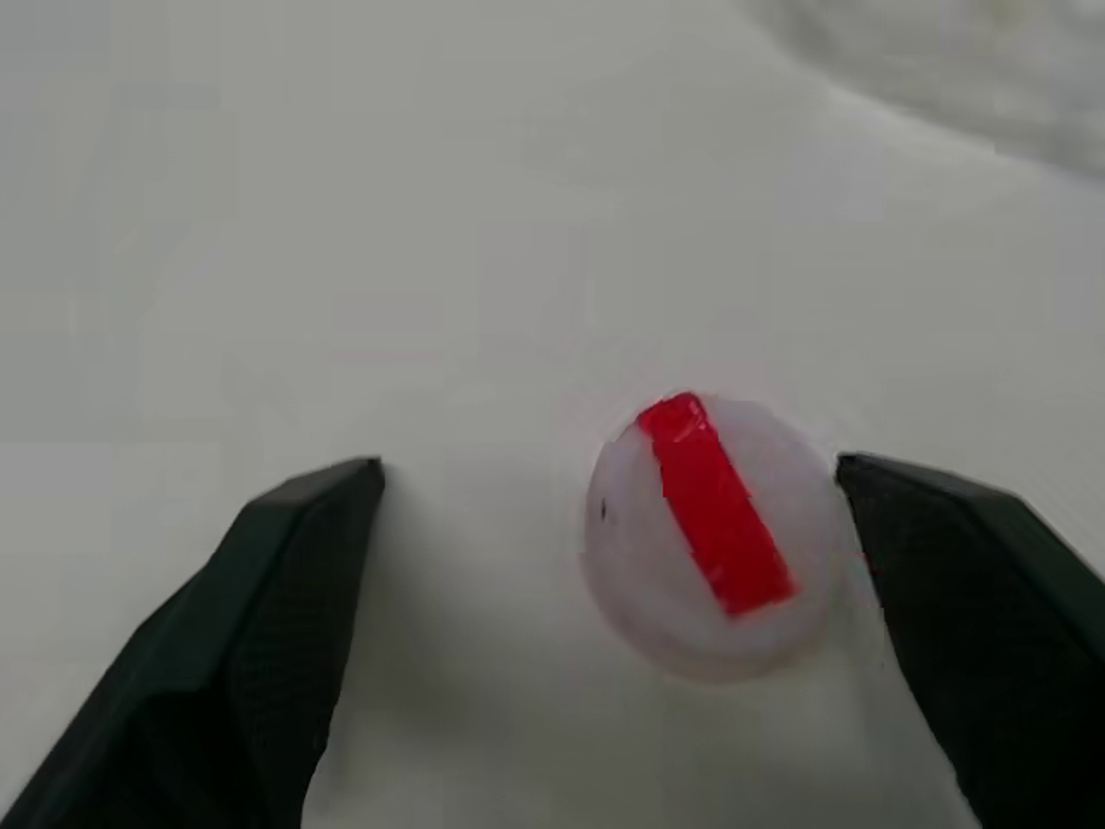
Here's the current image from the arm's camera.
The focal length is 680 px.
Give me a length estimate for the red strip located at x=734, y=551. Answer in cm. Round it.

3 cm

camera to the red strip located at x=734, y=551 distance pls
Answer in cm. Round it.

9 cm

